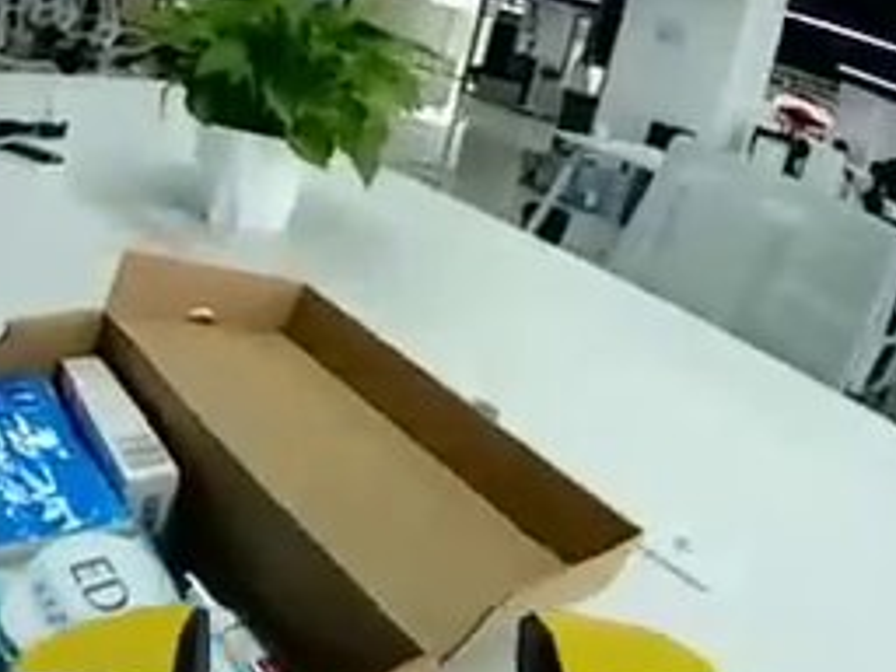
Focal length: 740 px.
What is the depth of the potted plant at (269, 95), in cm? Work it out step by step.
Physical span ≈ 26.0 cm
Endpoints: (201, 126), (396, 39)
Span in pixels = √((396 - 201)² + (126 - 39)²) = 214 px
Depth = focal length · physical span / span in pixels = 740 · 26.0 / 214 = 89.9 cm
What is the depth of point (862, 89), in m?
4.45
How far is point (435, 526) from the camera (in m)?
0.35
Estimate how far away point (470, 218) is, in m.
1.26
